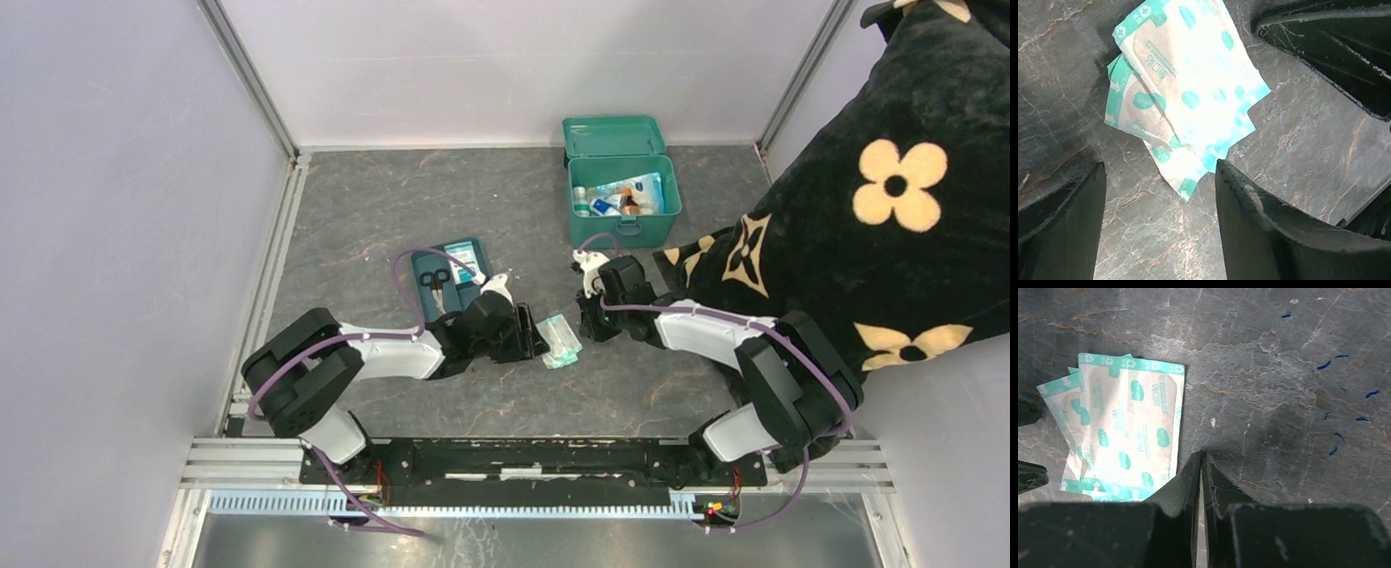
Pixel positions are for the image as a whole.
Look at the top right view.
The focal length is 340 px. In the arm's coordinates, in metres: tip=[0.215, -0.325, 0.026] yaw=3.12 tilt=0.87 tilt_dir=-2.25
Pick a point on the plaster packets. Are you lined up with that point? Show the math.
Plaster packets: pixel (1186, 86)
Spot straight below the gripper: (1136, 158)
Offset right in the picture: about 0.024 m
Offset up in the picture: about 0.034 m
Picture right, in the arm's axes = (cos(yaw), sin(yaw)) = (cos(3.12), sin(3.12)) = (-1.000, 0.022)
Picture up, in the arm's axes = (-sin(yaw), cos(yaw)) = (-0.022, -1.000)
Move = offset right * picture right + offset up * picture up = 0.024 * (-1.000, 0.022) + 0.034 * (-0.022, -1.000) = (-0.025, -0.033) m
New position = tip + move = (0.215, -0.325) + (-0.025, -0.033) = (0.190, -0.358) m
Distance to move = sqrt((-0.025)^2 + (-0.033)^2) = 0.041 m
Lined up (within 0.02 m)? 0.041 >= 0.02, so no
